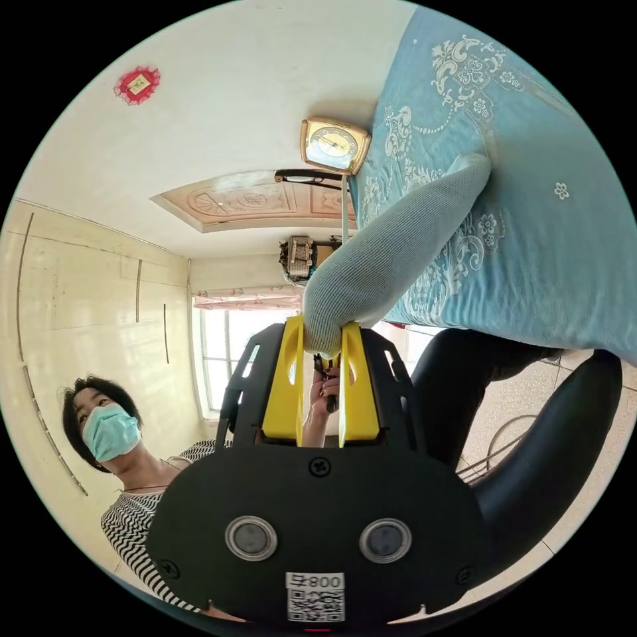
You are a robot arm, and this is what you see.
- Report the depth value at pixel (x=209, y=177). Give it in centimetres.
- It's about 109.4 centimetres away.
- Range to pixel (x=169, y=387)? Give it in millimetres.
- Estimated at 2792 millimetres.
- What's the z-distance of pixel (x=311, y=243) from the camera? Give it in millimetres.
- About 2494 millimetres.
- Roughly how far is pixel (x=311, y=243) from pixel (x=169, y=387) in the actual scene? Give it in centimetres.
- Close to 365.2 centimetres.
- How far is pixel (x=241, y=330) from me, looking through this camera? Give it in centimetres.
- Maybe 362.7 centimetres.
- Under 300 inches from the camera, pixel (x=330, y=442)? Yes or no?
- Yes
